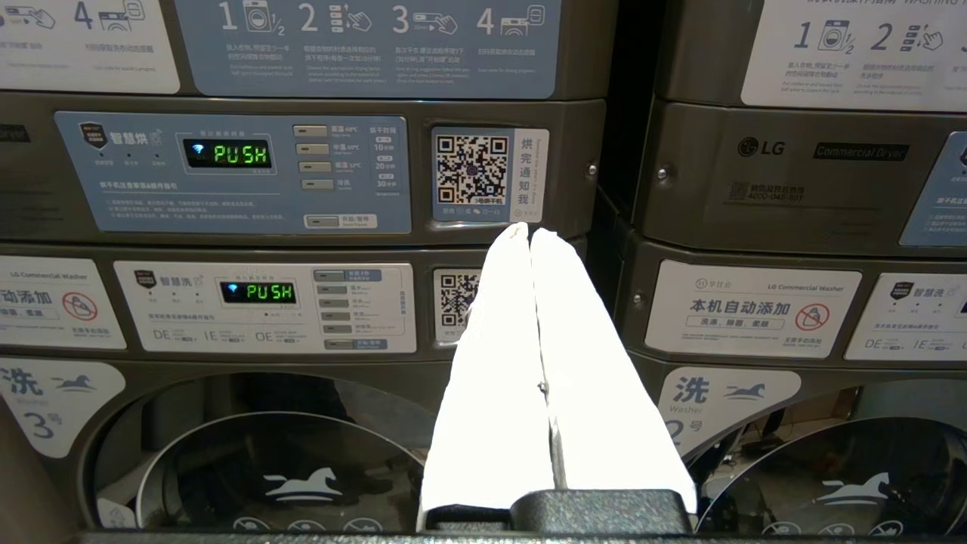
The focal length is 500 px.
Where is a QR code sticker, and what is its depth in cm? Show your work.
Position in the image: (471, 156)
Opposite edges: (436, 169), (508, 170)
Size in the image = √((508 − 436)² + (170 − 169)²) = 72 px
Actual size ≈ 6.3 cm
Distance = focal length × actual size ÷ size in the image = 500 × 6.3 ÷ 72 = 43.8 cm
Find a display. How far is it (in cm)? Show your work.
Position in the image: (213, 153)
Opposite edges: (186, 153), (270, 153)
Size in the image = 270 − 186 = 84 px
Actual size ≈ 7.0 cm
Distance = focal length × actual size ÷ size in the image = 500 × 7.0 ÷ 84 = 41.7 cm
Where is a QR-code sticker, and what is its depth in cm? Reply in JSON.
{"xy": [455, 282], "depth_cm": 48.8}
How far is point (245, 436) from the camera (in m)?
0.600
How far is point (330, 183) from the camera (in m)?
0.427
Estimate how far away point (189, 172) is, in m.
0.421
